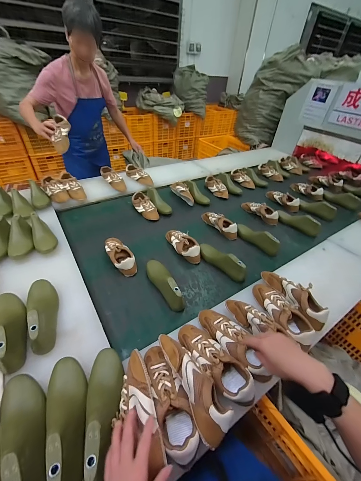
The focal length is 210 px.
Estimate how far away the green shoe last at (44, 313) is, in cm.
58.0
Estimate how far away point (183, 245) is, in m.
0.876
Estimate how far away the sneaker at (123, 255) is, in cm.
84.2
